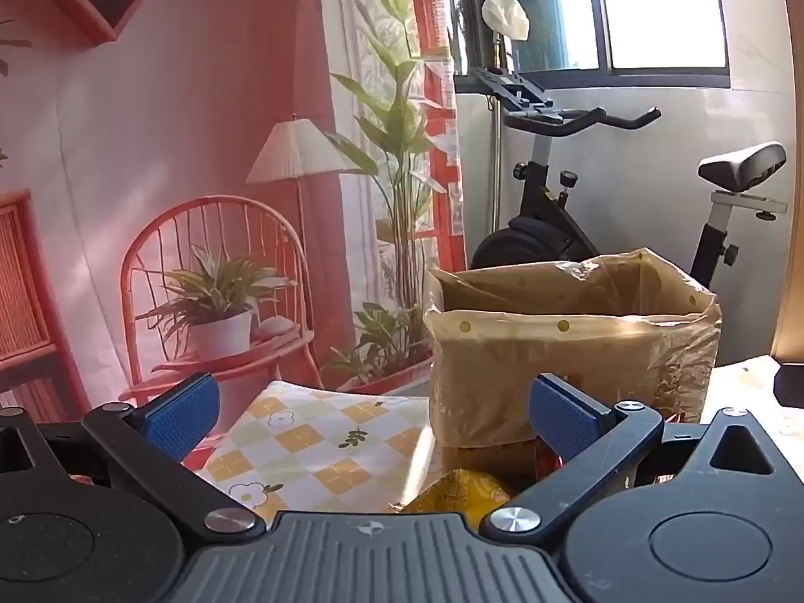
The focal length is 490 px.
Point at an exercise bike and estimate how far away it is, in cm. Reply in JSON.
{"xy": [544, 232], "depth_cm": 137.2}
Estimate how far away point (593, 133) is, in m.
1.43
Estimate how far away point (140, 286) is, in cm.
83.5
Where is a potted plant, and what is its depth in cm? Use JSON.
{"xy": [213, 296], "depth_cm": 92.5}
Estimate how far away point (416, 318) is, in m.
1.27
